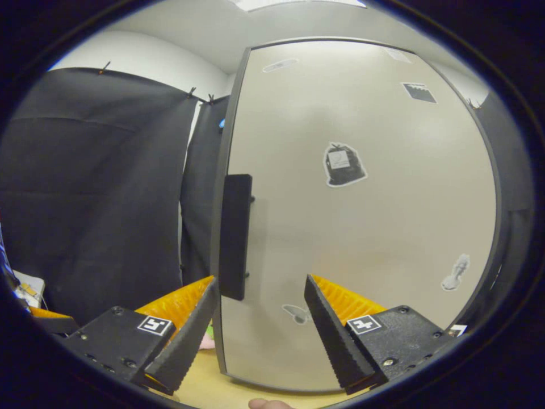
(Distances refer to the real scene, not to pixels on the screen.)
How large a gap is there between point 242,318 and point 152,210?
2.857 ft

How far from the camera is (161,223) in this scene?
2.856 feet

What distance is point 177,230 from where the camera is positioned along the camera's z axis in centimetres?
98.5

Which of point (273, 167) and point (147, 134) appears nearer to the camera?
point (273, 167)

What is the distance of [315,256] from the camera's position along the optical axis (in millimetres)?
180

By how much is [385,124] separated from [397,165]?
0.188 feet

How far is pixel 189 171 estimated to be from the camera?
104.2 cm

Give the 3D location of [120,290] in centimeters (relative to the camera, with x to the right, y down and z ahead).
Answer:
(-71.2, 46.1, 54.0)

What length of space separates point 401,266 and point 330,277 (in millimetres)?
77

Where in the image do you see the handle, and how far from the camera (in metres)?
(236, 236), 0.182 metres

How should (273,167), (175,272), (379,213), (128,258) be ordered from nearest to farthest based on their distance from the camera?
(379,213)
(273,167)
(128,258)
(175,272)

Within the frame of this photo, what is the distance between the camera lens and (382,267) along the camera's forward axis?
0.15m

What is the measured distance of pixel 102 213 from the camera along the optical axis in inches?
23.28

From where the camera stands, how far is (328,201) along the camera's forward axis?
0.592 ft

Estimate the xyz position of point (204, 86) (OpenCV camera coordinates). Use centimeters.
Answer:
(-74.4, -156.0, 158.0)

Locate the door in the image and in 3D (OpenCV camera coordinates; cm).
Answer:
(365, 227), at (9.2, 2.5, 16.3)

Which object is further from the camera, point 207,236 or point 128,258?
point 207,236

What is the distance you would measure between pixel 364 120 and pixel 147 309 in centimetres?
27.2

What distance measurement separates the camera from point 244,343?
0.661 feet
